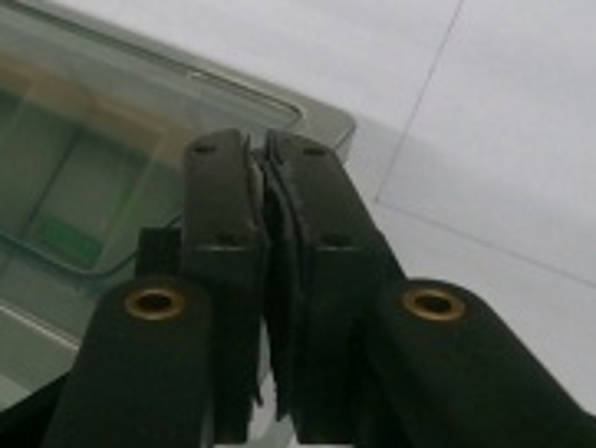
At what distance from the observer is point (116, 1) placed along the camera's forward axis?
0.895 ft

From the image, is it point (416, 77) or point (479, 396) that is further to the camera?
point (416, 77)

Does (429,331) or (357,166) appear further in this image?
(357,166)

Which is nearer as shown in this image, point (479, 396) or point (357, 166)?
point (479, 396)

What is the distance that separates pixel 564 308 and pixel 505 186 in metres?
0.042

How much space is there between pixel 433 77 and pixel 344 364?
7.51 inches

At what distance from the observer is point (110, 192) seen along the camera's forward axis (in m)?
0.238

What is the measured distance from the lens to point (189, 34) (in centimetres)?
26.7

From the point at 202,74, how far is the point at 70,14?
0.211ft

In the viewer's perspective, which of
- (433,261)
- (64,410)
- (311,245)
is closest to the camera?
(64,410)

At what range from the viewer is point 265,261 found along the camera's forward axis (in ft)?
0.291

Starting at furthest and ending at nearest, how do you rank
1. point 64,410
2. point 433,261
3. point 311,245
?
1. point 433,261
2. point 311,245
3. point 64,410

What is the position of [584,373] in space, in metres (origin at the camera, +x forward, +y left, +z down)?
(0.230, -0.084, 0.044)

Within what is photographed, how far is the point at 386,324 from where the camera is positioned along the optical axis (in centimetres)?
7.3

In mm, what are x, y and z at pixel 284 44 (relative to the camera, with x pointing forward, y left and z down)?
(264, 5, -67)

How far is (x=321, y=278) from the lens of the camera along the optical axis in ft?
0.268

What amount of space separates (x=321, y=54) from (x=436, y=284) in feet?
0.643

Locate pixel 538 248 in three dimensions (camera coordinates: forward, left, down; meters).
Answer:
(0.241, -0.075, 0.007)

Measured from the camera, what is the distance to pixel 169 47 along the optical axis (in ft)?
0.872

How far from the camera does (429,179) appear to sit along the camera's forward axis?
0.814 ft

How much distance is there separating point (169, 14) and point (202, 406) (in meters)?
0.235

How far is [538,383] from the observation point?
6.6 cm
